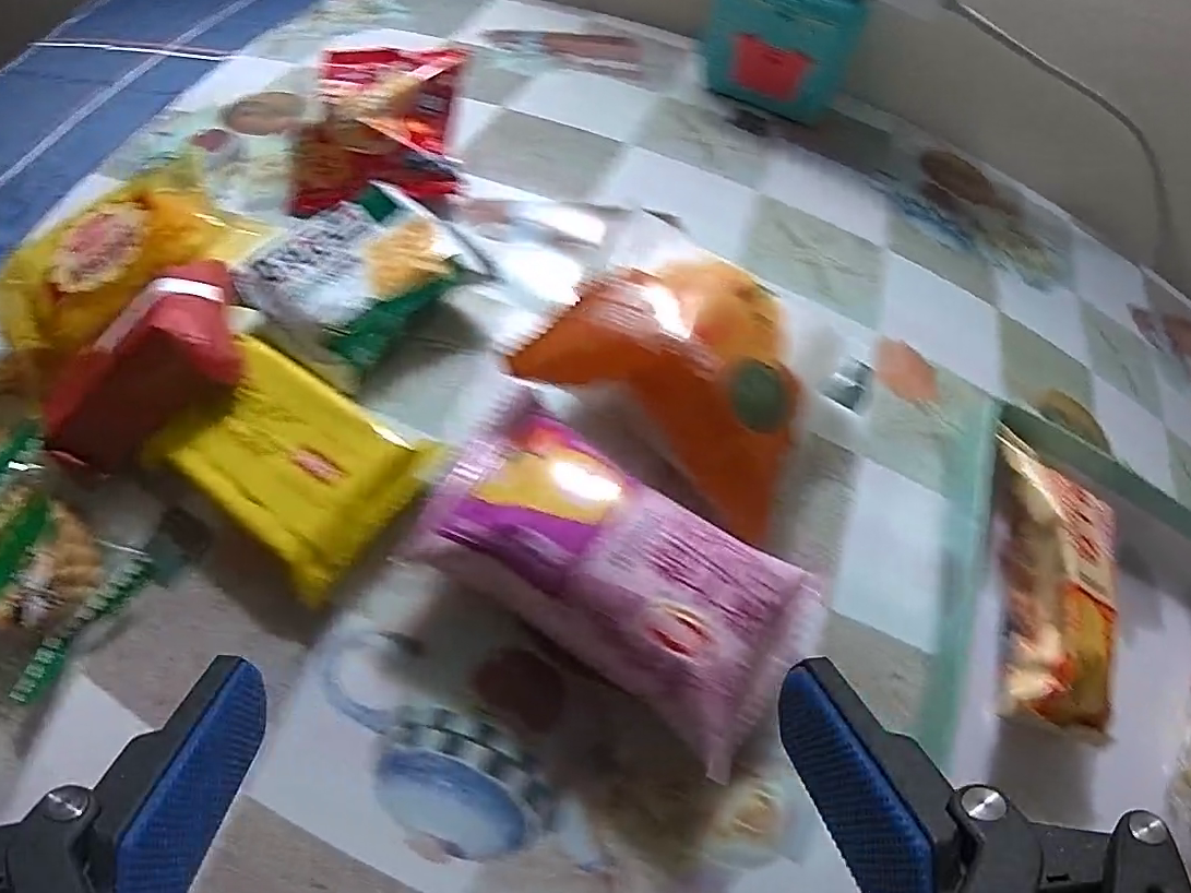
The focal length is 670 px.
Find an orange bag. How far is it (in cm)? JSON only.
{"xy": [687, 332], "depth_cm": 17.9}
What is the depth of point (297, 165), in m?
0.277
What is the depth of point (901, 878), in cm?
6.3
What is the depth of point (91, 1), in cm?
42.3
